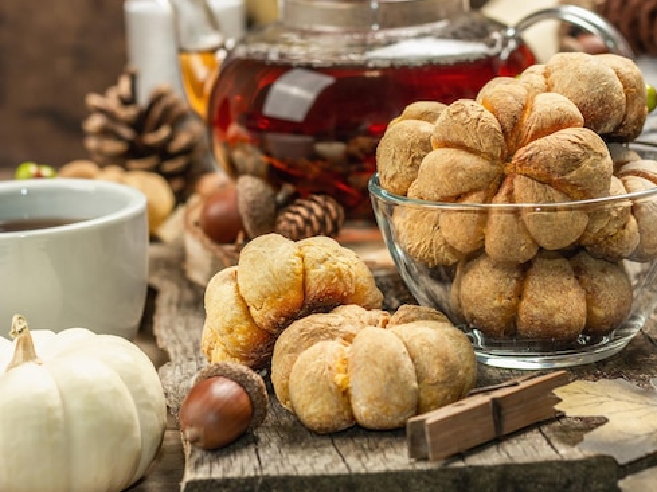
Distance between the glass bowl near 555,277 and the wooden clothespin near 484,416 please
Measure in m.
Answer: 0.062
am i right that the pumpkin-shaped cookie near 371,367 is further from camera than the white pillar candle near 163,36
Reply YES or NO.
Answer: NO
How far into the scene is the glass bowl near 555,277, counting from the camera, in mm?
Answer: 612
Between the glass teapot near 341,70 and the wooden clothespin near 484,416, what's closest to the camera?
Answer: wooden clothespin
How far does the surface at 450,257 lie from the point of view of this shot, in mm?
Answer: 622
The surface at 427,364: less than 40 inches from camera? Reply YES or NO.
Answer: YES
